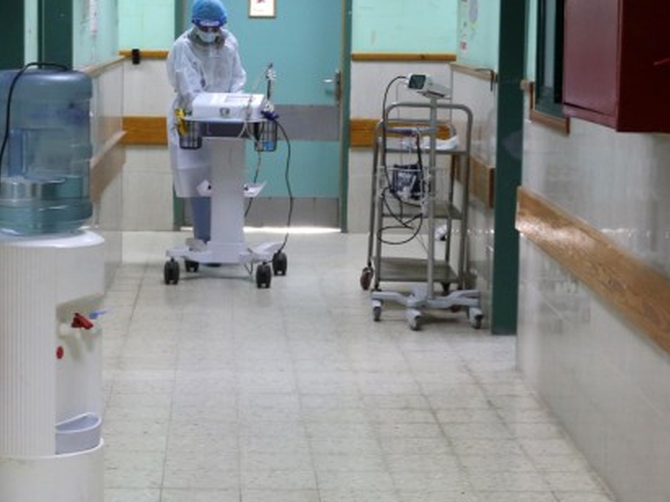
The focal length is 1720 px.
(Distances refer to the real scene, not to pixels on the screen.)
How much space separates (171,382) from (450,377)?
128 centimetres

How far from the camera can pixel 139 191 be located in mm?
12901

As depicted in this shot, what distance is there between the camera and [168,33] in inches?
507

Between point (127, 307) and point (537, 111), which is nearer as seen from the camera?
point (537, 111)

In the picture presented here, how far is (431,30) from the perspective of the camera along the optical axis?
1313cm

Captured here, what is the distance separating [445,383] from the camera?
774 centimetres

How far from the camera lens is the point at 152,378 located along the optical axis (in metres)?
7.70

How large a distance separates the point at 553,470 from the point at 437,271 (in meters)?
4.19

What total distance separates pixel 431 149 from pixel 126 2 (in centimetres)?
461

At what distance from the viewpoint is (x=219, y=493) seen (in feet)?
19.4

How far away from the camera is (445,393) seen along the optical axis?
7541 millimetres

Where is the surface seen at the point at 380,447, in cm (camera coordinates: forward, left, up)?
(659, -17, -75)

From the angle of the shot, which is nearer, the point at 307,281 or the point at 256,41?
the point at 307,281

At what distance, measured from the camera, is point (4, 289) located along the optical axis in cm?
433

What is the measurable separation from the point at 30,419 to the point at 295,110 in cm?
903

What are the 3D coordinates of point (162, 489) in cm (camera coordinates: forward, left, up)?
(592, 60, -82)

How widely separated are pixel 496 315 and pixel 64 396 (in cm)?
468

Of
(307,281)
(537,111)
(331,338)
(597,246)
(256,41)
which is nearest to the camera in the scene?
(597,246)

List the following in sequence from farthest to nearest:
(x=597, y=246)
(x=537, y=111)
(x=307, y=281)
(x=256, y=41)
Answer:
(x=256, y=41) > (x=307, y=281) > (x=537, y=111) > (x=597, y=246)

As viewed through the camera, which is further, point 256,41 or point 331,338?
point 256,41

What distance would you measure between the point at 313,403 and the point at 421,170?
96.6 inches

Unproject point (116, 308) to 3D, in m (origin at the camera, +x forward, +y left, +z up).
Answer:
(9.52, 1.22, -0.32)

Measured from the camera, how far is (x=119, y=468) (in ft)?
20.3
